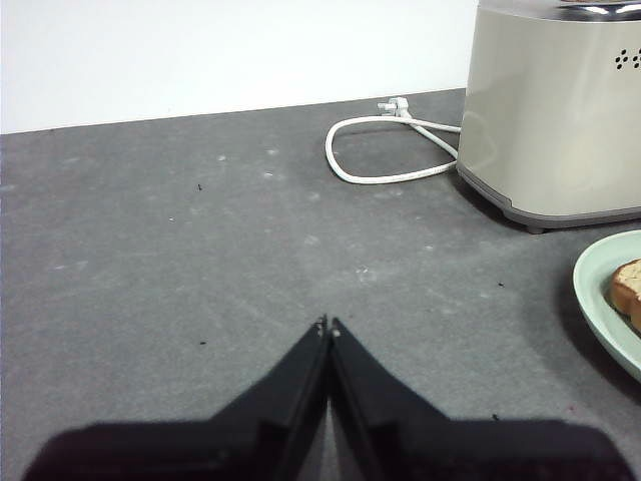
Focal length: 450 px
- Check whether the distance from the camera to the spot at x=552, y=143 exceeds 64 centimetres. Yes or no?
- No
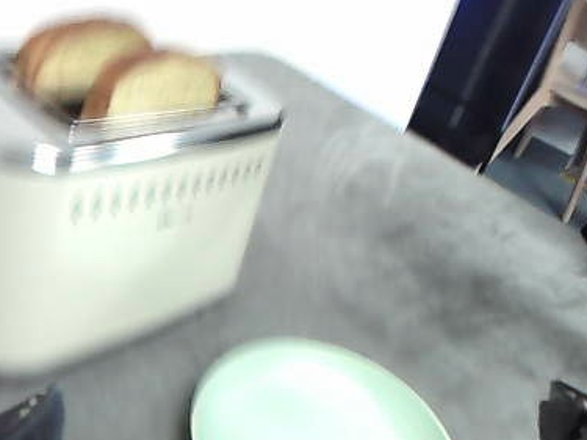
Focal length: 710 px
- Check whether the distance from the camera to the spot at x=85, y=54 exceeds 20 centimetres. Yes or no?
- Yes
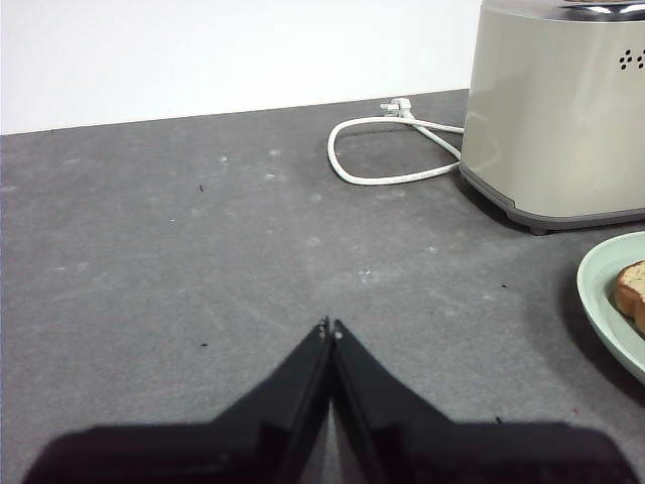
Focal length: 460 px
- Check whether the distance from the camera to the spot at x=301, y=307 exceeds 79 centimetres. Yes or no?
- No
